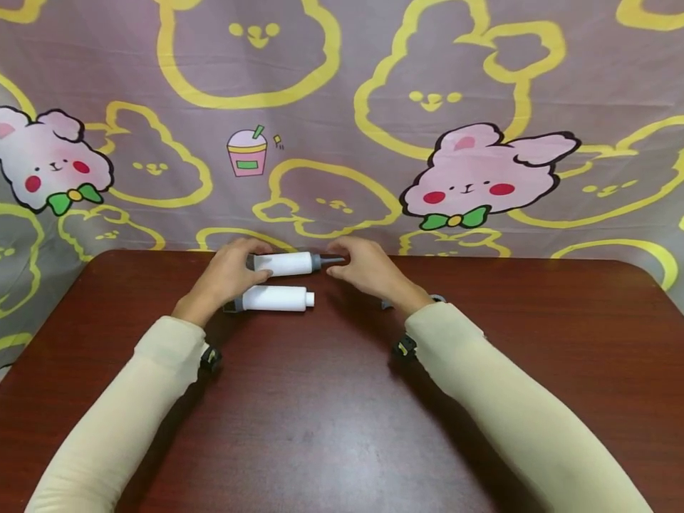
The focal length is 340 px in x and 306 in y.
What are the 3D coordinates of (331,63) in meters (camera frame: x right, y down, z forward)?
(-0.011, -0.220, 0.348)

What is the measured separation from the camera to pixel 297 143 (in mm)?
444

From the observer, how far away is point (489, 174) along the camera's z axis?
19.02 inches

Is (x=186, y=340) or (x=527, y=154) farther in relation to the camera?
(x=527, y=154)

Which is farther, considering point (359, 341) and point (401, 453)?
point (359, 341)

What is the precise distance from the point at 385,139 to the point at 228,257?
0.864ft

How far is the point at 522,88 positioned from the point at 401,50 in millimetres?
136

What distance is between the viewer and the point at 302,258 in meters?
0.577

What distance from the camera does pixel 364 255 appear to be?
453 mm

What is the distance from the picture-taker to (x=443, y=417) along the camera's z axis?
442mm

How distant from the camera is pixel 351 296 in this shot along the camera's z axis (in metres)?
0.580

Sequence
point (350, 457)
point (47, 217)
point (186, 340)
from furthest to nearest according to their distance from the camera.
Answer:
point (47, 217), point (350, 457), point (186, 340)

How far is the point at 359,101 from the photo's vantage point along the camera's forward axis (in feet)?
1.249

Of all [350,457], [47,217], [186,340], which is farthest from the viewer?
[47,217]

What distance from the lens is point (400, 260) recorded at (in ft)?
2.145

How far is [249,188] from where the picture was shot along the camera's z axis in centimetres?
50.3

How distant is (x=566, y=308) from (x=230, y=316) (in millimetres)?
523

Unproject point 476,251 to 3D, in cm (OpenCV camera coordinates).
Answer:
(23.2, -1.0, 62.4)

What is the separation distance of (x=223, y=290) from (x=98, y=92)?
0.314m

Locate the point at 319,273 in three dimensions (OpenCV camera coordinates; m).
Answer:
(-0.041, 0.034, 0.599)

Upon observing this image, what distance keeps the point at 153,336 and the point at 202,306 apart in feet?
0.222

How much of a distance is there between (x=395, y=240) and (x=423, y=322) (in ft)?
0.801

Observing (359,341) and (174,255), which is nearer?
(359,341)
